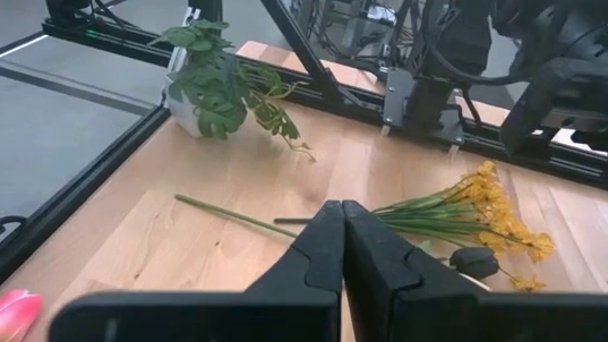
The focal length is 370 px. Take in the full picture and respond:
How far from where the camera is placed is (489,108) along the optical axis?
0.682 metres

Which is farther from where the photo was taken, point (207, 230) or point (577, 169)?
point (577, 169)

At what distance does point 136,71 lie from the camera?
2.053 m

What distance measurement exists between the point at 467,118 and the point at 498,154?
7.7 centimetres

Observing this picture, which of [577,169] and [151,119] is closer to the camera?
[151,119]

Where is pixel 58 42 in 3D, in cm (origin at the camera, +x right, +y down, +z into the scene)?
(-146.7, -76.7, 215.4)

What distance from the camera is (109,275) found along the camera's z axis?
315mm

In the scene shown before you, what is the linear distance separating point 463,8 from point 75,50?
7.641 feet

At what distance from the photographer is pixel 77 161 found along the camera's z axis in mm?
1454

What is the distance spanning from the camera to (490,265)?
36.2cm

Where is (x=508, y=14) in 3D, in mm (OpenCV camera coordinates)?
(172, -132, 303)

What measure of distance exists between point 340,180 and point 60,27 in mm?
527

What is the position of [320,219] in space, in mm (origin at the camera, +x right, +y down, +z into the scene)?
(4, 12, 94)

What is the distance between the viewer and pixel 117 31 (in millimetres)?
611

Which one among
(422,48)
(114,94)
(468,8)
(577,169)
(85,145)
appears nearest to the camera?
(468,8)

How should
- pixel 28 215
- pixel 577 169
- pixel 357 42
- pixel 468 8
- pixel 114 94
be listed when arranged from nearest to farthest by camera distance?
1. pixel 28 215
2. pixel 468 8
3. pixel 577 169
4. pixel 114 94
5. pixel 357 42

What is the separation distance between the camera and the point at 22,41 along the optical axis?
2.092 m

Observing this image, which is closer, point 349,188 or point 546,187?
point 349,188

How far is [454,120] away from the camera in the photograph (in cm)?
57.3

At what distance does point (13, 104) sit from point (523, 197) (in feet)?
6.645

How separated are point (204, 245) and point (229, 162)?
0.413 feet

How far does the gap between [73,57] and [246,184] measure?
7.099 ft

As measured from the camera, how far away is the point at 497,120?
648mm
